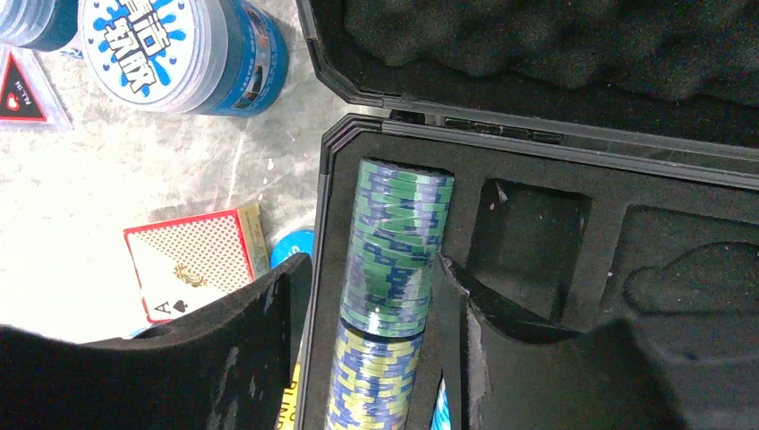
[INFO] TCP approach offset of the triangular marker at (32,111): 14.3 cm
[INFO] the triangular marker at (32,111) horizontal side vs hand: Left
